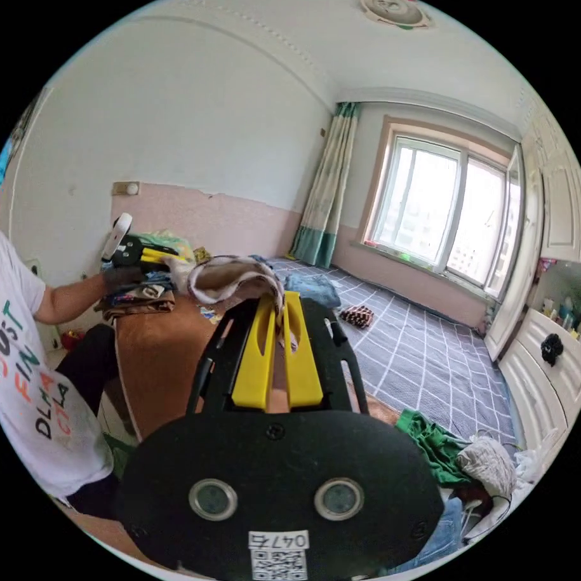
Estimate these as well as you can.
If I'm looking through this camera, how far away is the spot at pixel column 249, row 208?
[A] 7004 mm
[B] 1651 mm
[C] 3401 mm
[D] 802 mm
[B] 1651 mm
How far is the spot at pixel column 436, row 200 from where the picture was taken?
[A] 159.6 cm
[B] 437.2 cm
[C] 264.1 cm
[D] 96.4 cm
[A] 159.6 cm
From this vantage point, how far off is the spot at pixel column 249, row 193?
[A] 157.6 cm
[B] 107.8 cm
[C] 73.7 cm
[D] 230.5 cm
[A] 157.6 cm
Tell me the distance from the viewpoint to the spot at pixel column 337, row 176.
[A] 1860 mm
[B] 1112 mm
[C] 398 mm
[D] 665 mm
[A] 1860 mm
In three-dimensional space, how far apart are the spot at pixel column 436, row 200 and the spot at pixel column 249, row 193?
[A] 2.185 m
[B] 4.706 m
[A] 2.185 m
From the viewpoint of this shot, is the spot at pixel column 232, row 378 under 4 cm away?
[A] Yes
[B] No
[B] No
